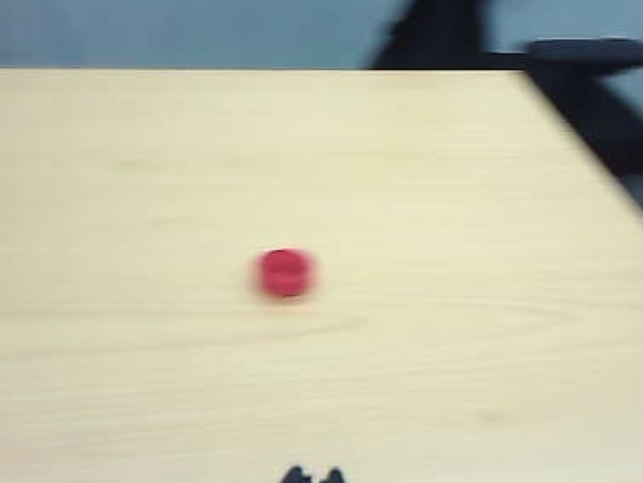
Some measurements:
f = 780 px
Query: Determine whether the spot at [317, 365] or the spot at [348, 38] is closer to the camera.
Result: the spot at [317, 365]
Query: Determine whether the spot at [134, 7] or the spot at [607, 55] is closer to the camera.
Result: the spot at [607, 55]
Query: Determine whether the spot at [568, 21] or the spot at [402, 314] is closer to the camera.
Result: the spot at [402, 314]
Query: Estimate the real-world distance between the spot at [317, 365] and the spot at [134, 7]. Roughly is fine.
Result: 1.6 m
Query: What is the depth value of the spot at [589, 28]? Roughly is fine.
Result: 2.0 m
